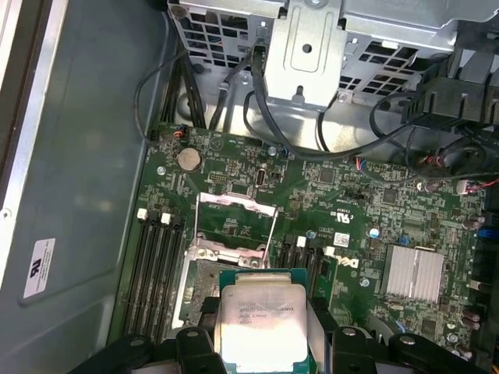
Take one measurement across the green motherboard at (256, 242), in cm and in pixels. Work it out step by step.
Actual size ≈ 30.0 cm
Edge pixels: (130, 231), (470, 262)
Size in the image = sqrt((470 - 130)^2 + (262 - 231)^2) = 341 px
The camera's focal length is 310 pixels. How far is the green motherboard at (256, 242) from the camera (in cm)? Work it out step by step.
Distance = focal length * actual size / size in the image = 310 * 30.0 / 341 = 27.3 cm
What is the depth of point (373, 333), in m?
0.231
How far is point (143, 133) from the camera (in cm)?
24.9
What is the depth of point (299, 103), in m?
0.198
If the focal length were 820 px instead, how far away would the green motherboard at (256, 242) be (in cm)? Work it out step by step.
Distance = focal length * actual size / size in the image = 820 * 30.0 / 341 = 72.1 cm
